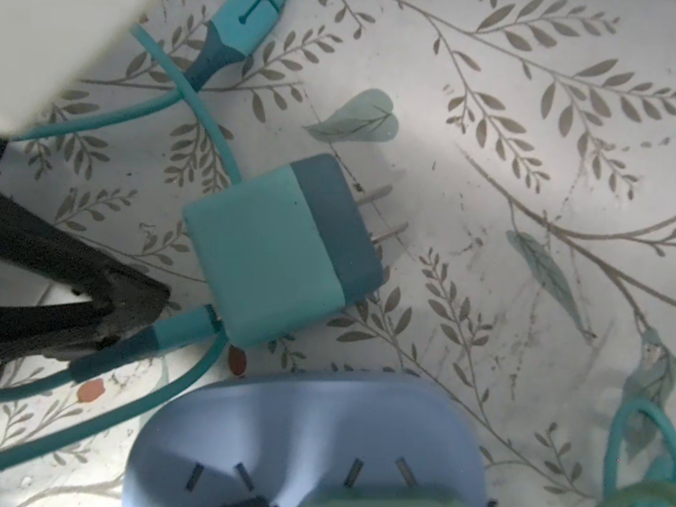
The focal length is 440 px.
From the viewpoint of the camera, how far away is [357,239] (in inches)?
4.87

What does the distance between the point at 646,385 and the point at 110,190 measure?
192 millimetres

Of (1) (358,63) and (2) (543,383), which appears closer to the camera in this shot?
(2) (543,383)

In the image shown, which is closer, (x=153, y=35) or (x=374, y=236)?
(x=374, y=236)

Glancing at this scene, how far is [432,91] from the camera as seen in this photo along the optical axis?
0.508 ft

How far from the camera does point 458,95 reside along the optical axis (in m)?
0.15

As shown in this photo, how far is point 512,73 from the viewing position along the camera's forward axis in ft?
0.50

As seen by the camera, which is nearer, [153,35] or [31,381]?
[31,381]

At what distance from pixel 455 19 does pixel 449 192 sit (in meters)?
0.06

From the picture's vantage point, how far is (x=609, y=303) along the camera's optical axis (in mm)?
137

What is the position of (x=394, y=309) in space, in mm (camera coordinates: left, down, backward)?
(-20, 18, -146)

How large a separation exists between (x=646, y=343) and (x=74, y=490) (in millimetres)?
195

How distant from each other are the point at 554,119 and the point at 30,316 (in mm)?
170

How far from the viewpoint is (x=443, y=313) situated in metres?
0.14

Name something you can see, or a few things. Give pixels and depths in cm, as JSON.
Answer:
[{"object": "blue socket", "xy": [303, 426], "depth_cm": 11.4}]

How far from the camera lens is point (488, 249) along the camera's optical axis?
14.4 centimetres

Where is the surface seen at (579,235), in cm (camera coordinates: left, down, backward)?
(-8.2, -0.6, -14.1)

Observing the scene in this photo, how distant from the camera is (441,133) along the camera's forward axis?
15.2cm
